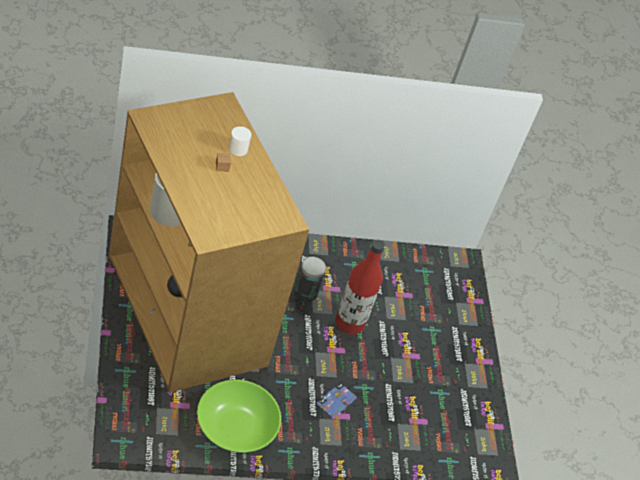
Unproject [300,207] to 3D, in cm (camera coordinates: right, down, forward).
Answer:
(-5.0, -8.4, 344.9)

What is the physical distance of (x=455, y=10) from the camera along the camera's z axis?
5.527 metres

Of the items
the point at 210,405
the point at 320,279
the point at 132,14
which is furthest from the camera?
the point at 132,14

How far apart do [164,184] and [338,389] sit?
69.9 centimetres

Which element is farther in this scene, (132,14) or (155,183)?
(132,14)

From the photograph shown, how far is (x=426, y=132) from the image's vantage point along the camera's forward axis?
3260 mm

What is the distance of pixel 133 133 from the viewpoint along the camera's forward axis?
2.942 metres

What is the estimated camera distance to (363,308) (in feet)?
10.443

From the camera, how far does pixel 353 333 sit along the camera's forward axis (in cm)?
325.8

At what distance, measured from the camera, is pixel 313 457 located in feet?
9.894

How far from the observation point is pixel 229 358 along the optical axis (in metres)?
3.046

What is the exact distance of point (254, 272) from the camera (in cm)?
281.4

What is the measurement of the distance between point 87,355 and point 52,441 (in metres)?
0.266

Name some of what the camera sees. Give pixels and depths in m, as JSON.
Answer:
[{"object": "card", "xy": [336, 400], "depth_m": 3.127}, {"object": "bottle", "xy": [361, 292], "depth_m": 3.137}]

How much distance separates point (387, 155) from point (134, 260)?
673 mm

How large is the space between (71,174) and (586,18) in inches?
93.80

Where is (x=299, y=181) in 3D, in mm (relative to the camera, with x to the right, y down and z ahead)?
(-52, -147, 3373)

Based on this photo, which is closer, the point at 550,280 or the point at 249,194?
the point at 249,194
